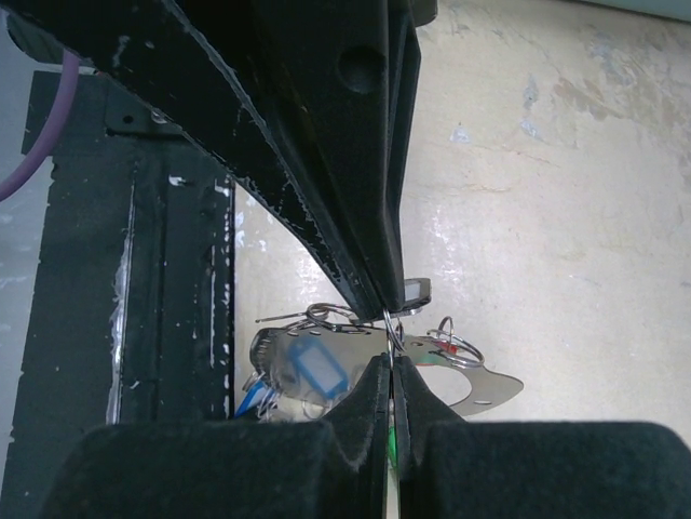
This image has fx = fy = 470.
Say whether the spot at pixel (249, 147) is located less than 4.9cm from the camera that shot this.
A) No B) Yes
A)
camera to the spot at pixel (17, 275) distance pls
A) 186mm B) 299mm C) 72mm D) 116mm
B)
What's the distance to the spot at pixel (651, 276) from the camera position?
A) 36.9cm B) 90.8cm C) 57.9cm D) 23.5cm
A)
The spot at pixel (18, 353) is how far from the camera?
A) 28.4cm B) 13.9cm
A)
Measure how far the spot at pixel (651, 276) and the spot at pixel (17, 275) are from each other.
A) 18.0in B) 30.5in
A)
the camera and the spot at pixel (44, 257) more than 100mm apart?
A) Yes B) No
A)
